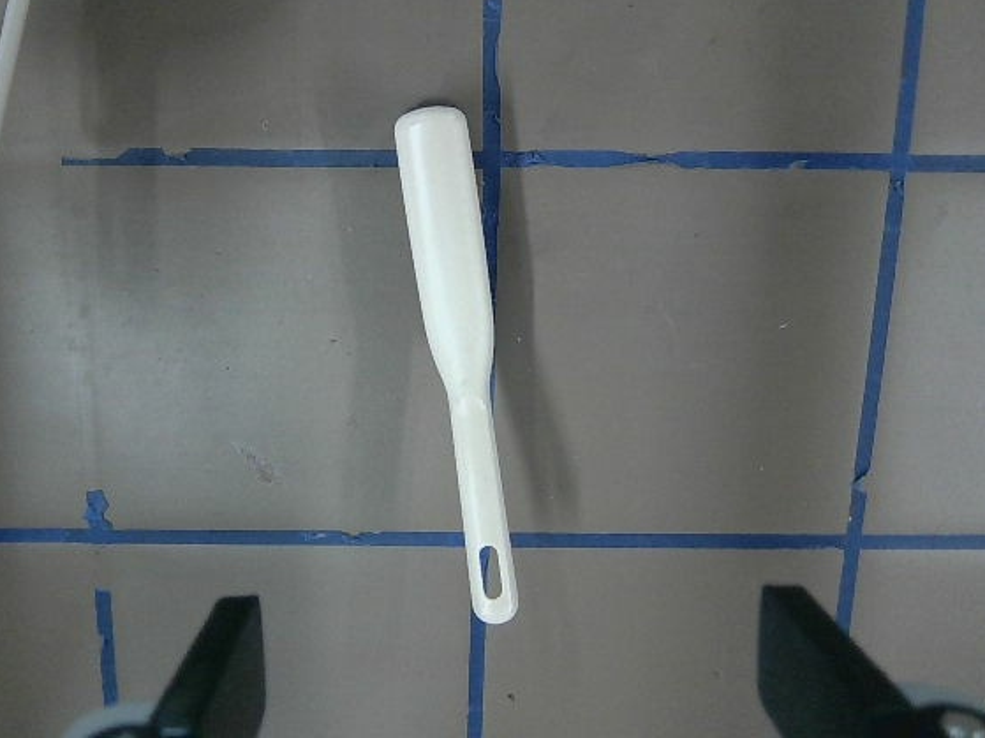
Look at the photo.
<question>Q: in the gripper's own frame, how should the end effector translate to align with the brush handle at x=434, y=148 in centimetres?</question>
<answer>1.8 left, then 11.5 up</answer>
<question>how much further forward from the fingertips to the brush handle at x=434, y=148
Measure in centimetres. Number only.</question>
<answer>29.0</answer>
